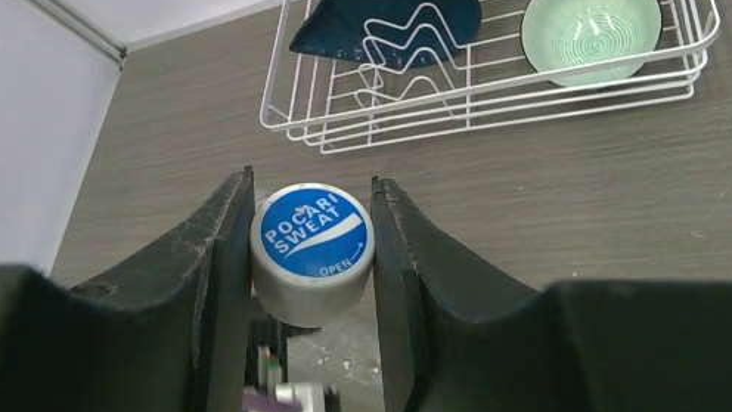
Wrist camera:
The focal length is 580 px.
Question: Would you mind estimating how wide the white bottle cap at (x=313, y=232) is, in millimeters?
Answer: 26 mm.

